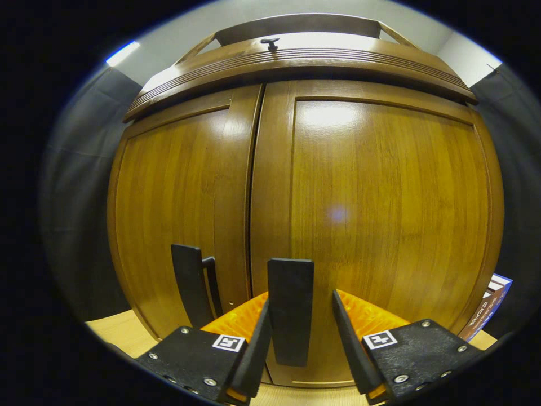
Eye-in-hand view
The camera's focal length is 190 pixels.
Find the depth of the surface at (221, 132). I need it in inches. 6.5 in
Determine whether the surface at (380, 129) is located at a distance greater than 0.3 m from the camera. no
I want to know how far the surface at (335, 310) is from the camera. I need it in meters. 0.105 m
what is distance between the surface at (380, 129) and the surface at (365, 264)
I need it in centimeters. 13.1 cm
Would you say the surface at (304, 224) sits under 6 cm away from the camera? no
